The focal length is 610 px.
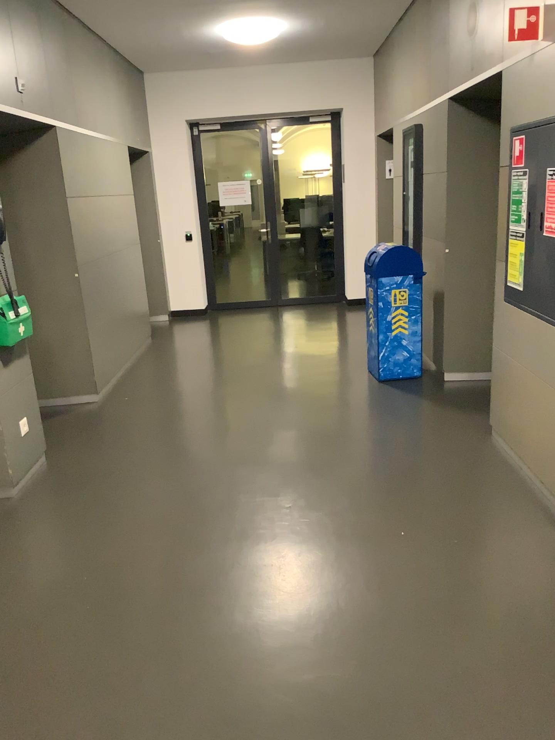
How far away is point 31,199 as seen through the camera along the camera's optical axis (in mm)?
4461

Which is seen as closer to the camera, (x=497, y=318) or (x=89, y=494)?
(x=89, y=494)

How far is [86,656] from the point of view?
2.17m

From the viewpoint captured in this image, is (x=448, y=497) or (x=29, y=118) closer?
(x=448, y=497)

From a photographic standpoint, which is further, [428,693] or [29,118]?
[29,118]

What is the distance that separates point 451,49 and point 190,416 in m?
3.06

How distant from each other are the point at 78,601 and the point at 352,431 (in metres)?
2.07

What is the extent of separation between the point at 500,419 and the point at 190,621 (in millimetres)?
2253

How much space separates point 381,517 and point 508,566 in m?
0.63

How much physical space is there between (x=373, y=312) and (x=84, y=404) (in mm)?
2411

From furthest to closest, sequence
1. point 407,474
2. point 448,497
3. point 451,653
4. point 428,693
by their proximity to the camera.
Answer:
point 407,474, point 448,497, point 451,653, point 428,693

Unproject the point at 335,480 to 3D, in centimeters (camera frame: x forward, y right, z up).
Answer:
(335, 32, -64)

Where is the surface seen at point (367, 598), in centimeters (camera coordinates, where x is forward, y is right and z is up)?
(238, 35, -92)

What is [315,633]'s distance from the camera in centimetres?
221

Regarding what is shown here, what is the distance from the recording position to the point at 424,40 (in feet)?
15.6

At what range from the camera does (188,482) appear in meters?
3.42

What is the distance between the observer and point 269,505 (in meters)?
3.12

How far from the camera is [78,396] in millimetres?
4922

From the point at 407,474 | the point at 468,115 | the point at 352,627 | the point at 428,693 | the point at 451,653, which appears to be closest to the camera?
the point at 428,693

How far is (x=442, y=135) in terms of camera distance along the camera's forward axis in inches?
173

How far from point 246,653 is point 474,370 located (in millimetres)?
3274

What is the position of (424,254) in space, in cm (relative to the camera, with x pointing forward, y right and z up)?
(479, 116, 84)

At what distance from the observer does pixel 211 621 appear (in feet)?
7.56
